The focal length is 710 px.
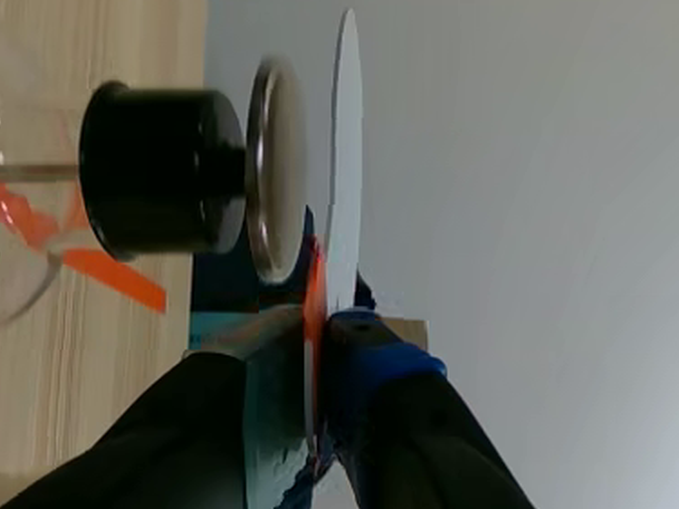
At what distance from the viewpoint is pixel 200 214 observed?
14.9 cm

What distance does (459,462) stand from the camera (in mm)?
80

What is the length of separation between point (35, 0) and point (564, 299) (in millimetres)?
980

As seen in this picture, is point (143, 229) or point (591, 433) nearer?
point (143, 229)

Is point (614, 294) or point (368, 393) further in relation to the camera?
point (614, 294)

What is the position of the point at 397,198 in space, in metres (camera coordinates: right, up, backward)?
(0.091, 0.086, -1.111)

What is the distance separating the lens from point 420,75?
102.9cm

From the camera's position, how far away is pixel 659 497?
1382 mm

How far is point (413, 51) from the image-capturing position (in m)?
1.016

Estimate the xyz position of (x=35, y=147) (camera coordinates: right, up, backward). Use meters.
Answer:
(-0.150, 0.052, -0.365)

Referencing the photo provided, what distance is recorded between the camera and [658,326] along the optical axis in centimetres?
117.7

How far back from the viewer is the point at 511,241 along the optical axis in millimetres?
1129

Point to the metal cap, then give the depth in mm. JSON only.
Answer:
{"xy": [272, 169], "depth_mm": 156}

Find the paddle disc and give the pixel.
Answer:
(344, 158)

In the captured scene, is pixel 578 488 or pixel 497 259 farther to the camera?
pixel 578 488

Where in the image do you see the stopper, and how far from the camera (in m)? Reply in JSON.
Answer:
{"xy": [160, 169], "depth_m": 0.147}

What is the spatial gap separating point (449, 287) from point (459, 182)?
18.5cm

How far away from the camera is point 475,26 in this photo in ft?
3.274

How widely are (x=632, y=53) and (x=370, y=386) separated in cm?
102.9

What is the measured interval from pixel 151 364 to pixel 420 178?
26.20 inches
